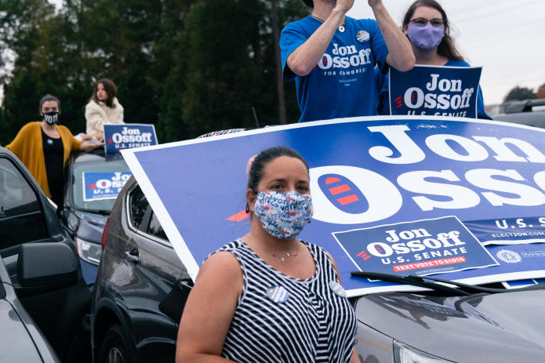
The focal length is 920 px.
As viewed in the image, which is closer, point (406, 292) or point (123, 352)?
point (406, 292)

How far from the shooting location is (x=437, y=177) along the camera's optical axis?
3.94 m

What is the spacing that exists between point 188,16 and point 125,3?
17.5 m

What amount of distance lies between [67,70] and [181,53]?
14346 millimetres

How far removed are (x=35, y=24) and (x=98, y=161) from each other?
6940 centimetres

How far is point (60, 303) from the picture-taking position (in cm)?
564

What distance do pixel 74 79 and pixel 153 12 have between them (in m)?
9.78

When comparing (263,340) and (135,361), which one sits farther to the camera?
(135,361)

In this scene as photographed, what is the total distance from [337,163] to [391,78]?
110 cm

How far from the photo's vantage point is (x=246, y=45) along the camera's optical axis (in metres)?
58.1

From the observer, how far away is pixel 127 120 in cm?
6757

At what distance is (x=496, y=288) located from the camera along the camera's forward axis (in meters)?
3.33

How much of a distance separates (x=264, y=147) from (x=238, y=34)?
2133 inches

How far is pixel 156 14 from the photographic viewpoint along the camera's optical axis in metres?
77.8

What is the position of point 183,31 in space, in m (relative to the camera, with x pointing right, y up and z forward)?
(-6.34, 10.61, 65.11)

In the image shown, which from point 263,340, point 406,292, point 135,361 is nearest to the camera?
point 263,340

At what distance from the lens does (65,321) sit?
576cm

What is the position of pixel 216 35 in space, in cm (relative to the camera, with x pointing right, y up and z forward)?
(-347, 906, 5728)

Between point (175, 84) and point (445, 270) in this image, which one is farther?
point (175, 84)

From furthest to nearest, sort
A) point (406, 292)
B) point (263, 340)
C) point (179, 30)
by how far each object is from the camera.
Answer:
1. point (179, 30)
2. point (406, 292)
3. point (263, 340)

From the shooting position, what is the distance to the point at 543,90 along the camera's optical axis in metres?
77.2

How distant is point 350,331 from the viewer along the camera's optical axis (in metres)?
2.61

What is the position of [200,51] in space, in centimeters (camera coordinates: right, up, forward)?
(-453, 815, 5759)
